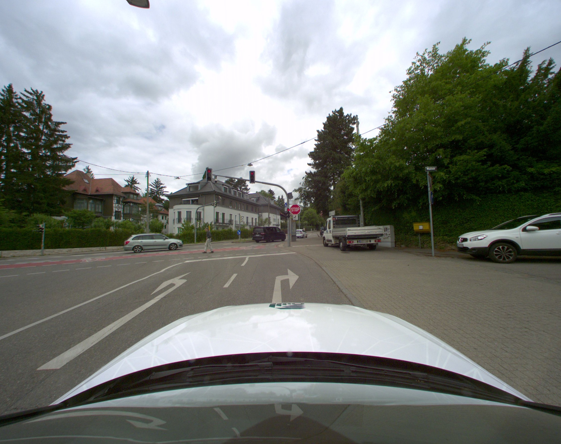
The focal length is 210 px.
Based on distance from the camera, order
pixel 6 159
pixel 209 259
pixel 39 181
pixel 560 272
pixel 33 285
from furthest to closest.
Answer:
pixel 39 181 → pixel 6 159 → pixel 209 259 → pixel 33 285 → pixel 560 272

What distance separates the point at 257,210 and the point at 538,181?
5692 centimetres

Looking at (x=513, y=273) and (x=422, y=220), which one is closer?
(x=513, y=273)

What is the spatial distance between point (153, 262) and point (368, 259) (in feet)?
32.5

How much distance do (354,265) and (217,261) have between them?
19.7 ft

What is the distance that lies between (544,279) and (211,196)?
44.7 m

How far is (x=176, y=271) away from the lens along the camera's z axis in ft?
25.3

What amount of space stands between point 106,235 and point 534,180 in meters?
37.1

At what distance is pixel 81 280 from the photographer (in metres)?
6.97

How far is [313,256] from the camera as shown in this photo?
10519 millimetres

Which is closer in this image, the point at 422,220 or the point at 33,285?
the point at 33,285

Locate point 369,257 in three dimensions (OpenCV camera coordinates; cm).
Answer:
(387, 152, 933)

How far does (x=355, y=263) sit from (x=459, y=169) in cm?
655

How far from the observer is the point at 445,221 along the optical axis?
1125 centimetres

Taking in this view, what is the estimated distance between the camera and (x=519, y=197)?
916 cm

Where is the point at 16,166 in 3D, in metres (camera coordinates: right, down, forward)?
(-35.74, -7.46, 29.69)

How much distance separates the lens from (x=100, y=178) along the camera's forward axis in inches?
2056

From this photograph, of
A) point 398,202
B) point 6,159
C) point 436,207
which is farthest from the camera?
point 6,159

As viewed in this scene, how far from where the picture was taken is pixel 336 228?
1336cm

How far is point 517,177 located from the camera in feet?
29.6

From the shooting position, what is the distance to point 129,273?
25.7 feet

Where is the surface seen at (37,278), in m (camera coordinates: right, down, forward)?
(-8.86, 2.02, 7.97)

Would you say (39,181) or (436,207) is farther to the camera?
(39,181)
